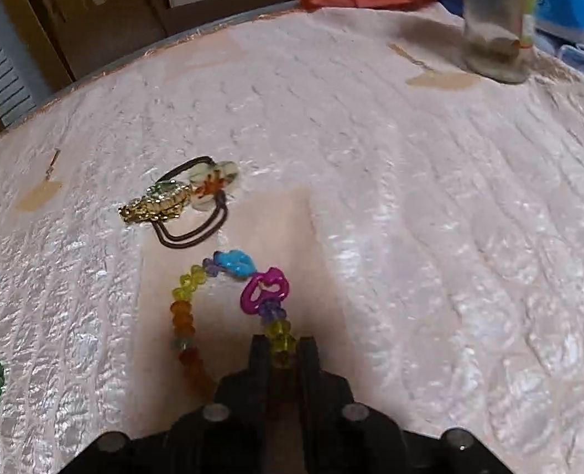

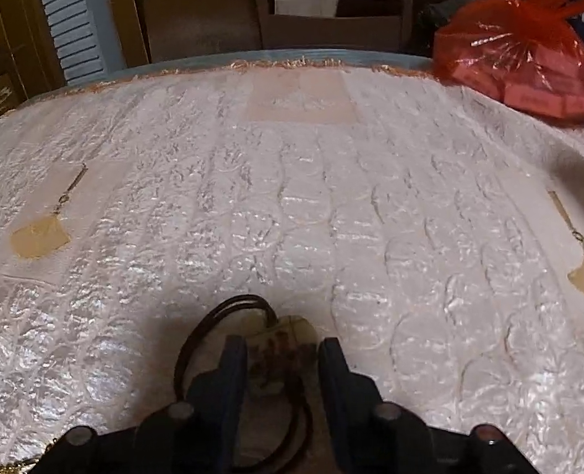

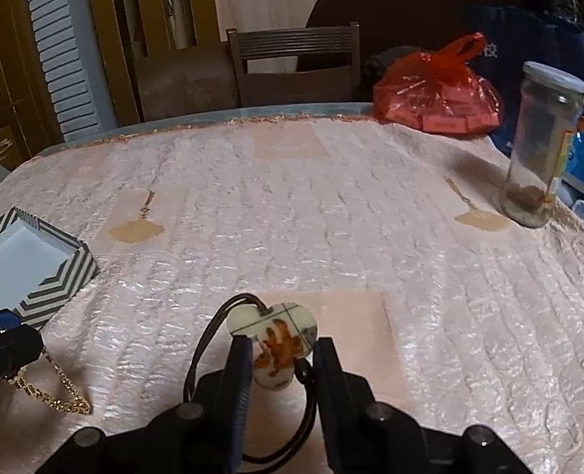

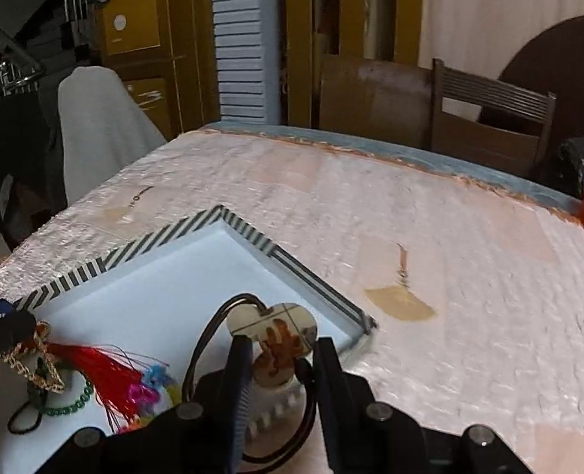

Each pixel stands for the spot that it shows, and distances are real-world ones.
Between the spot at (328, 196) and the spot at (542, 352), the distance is 33.9 cm.
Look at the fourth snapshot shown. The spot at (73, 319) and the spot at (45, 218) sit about 90.9 cm from each other.
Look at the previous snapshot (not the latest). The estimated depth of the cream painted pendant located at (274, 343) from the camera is 12.6 cm.
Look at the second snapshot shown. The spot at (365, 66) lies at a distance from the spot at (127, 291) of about 38.2 cm.
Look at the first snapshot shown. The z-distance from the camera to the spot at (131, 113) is 31.7 cm.
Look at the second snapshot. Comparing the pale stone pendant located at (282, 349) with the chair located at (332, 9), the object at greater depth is the chair.
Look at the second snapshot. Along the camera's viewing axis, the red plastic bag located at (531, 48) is 25.6 cm out.
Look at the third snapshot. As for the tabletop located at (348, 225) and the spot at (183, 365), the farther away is the tabletop located at (348, 225).
